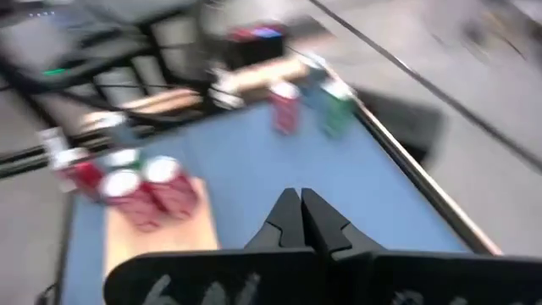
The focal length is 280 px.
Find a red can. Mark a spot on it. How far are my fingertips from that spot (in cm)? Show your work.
Where the fingertips would meet: at (301, 200), depth ≈ 10.9 cm
Red can: at (284, 94), depth ≈ 63.8 cm
Ahead = object depth - fingertip depth = 63.8 - 10.9 = 52.9 cm
Right of the fingertips ≈ 1.3 cm
Down from the fingertips ≈ -15.7 cm
Distance = sqrt(ahead^2 + right^2 + down^2) = sqrt(52.9^2 + 1.3^2 + (-15.7)^2) = 55.2 cm
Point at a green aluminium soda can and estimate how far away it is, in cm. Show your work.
Location: (337, 105)
Edge pixels: (335, 136), (339, 82)
Size in the image = sqrt((339 - 335)^2 + (136 - 82)^2) = 54 px
True size ≈ 13.4 cm
Distance from the camera = focal length * true size / size in the image = 280 * 13.4 / 54 = 69.5 cm
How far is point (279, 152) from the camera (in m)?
0.678
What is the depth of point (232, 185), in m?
0.622
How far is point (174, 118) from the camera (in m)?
0.760
